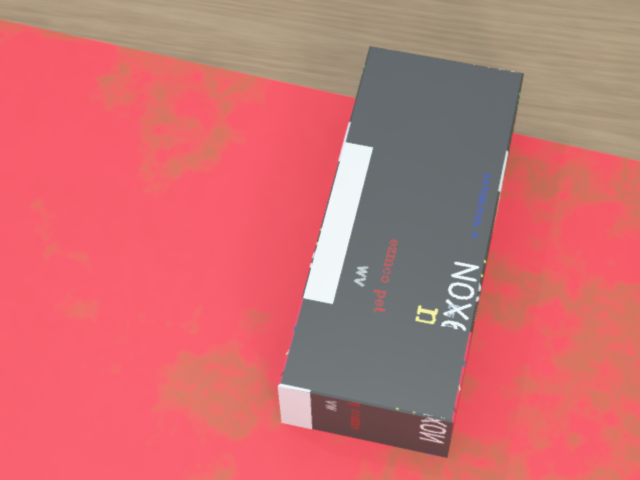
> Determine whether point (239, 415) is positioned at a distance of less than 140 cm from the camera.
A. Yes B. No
A.
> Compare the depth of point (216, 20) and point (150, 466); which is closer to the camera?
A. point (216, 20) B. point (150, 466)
B.
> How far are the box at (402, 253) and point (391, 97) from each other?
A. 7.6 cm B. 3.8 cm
A.
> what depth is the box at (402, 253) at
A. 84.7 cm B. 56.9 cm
B.
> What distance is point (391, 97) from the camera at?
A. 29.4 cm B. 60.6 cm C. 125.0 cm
B.
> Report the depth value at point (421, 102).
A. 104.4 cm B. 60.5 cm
B.
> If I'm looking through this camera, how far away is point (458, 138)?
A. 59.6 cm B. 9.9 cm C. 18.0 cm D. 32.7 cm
A.
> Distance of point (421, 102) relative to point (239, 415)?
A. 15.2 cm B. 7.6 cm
A.
